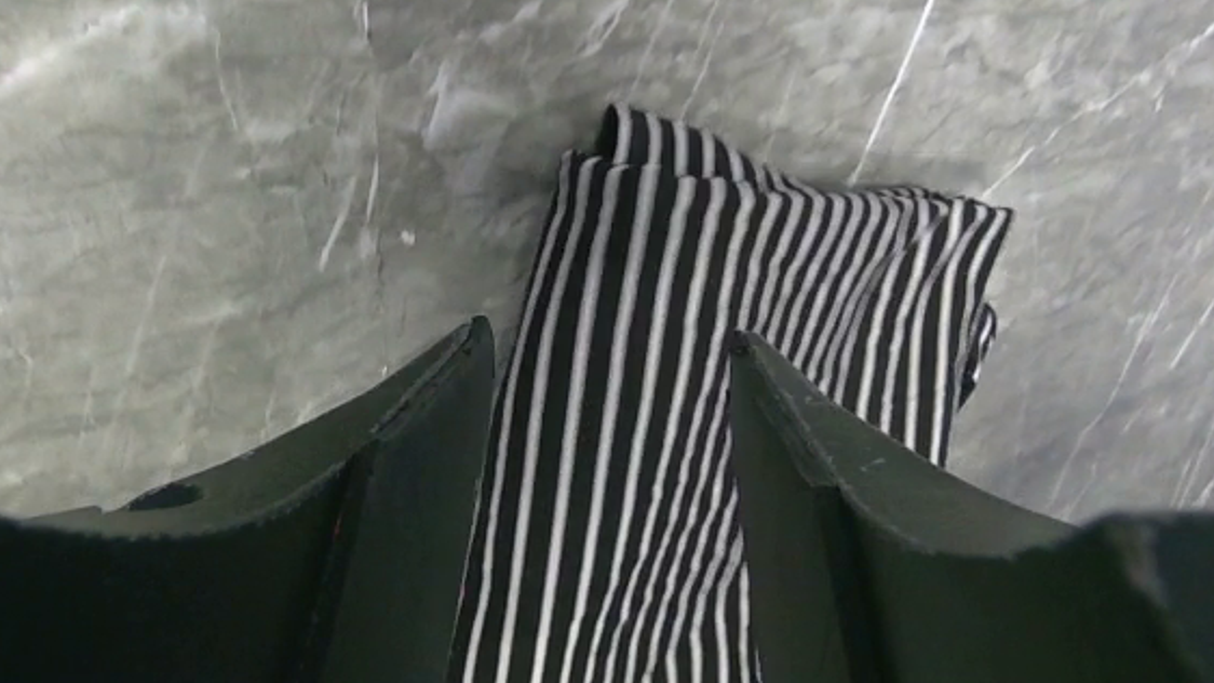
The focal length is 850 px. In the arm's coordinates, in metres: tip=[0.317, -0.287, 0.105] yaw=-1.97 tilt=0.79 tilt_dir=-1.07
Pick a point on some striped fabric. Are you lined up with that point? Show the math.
Striped fabric: pixel (599, 645)
Where the gripper would land if lowered vertically: (443, 227)
Error right in the picture ≈ 0.043 m
Error up in the picture ≈ -0.152 m
Picture right, in the arm's axes = (cos(yaw), sin(yaw)) = (cos(-1.97), sin(-1.97)) = (-0.389, -0.921)
Picture up, in the arm's axes = (-sin(yaw), cos(yaw)) = (0.921, -0.389)
Move = error right × picture right + error up × picture up = 0.043 × (-0.389, -0.921) + (-0.152) × (0.921, -0.389) = (-0.157, 0.020) m
Target = tip + move = (0.317, -0.287) + (-0.157, 0.020) = (0.160, -0.267) m
Length of the move = √((-0.157)² + 0.020²) = 0.158 m
Lined up (within 0.02 m)? 0.158 ≥ 0.02, so no
